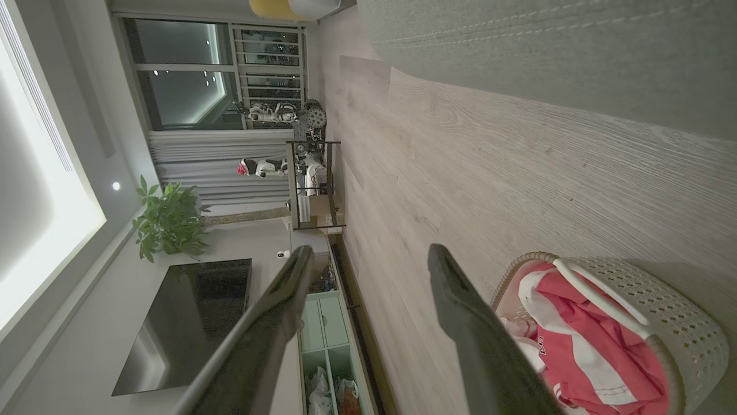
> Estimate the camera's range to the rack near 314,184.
316.9 centimeters
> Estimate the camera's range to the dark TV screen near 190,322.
238.0 centimeters
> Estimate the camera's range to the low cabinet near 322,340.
176.8 centimeters
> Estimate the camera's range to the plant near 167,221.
350.6 centimeters
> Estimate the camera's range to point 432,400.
113.4 centimeters
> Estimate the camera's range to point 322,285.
250.8 centimeters
